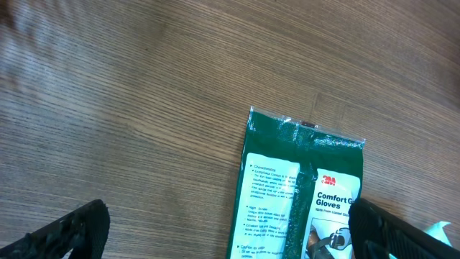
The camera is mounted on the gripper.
[request] How far off are the gripper fingertips from the green plastic glove packet?
1: 141 mm
2: 94 mm
3: 62 mm
4: 214 mm
[reply] 1
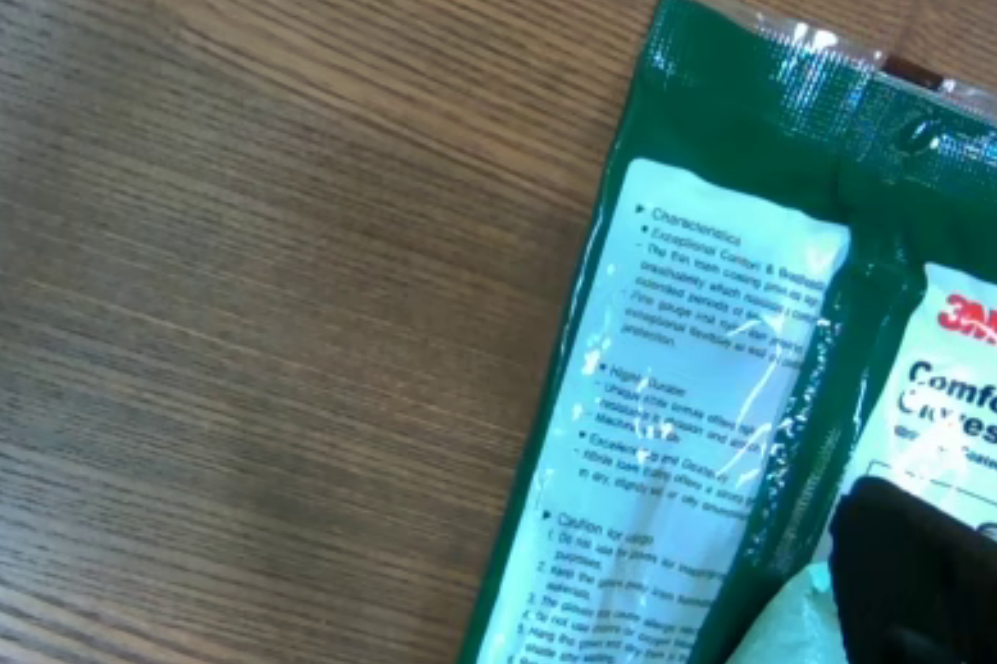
[request] How far off are the gripper fingertips from the green packet at 854,308?
1: 70 mm
2: 37 mm
3: 134 mm
[reply] 3
